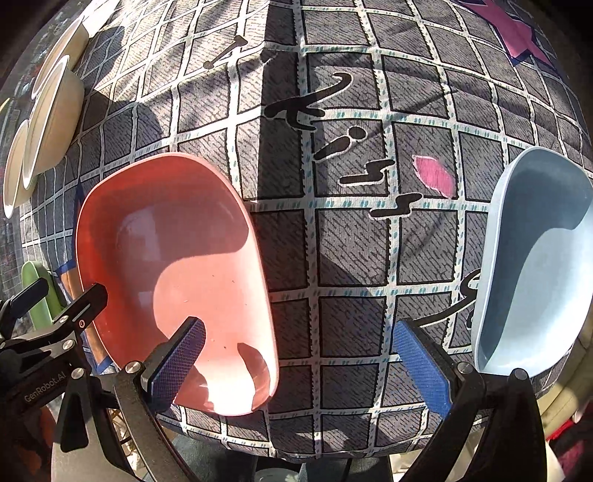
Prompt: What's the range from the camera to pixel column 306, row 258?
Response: 12.5 centimetres.

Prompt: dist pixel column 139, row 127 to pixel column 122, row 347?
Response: 16.9 centimetres.

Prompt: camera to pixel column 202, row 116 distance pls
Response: 11.8 centimetres.

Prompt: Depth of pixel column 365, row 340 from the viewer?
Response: 13.0 centimetres.

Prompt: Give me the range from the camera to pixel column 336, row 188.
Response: 11.8 centimetres.

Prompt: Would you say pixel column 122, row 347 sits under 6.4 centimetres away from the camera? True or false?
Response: False.

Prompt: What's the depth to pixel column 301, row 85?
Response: 10.8 centimetres.

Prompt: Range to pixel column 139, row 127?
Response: 12.5 centimetres.

